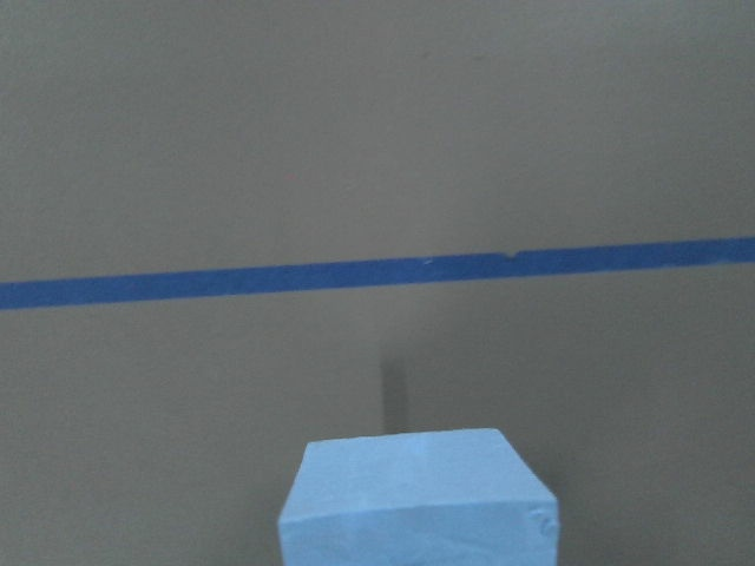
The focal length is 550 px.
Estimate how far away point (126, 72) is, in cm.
19.6
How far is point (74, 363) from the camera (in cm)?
19.6
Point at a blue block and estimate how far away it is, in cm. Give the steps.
Position in the image: (450, 498)
Edges: (288, 497), (553, 497)
Apparent span = 553 - 288 = 265 px
Actual span ≈ 5.7 cm
Distance = focal length * actual span / apparent span = 550 * 5.7 / 265 = 11.8 cm
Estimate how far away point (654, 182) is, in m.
0.204
